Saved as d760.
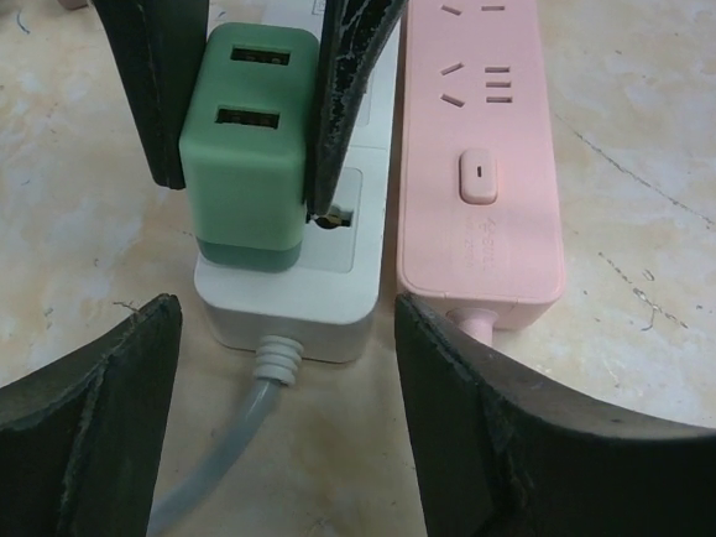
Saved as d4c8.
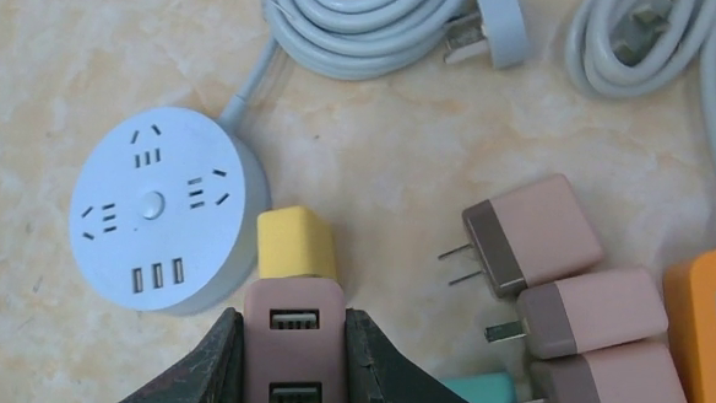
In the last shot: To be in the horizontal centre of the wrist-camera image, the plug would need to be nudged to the left.
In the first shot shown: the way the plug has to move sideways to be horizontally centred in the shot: right.
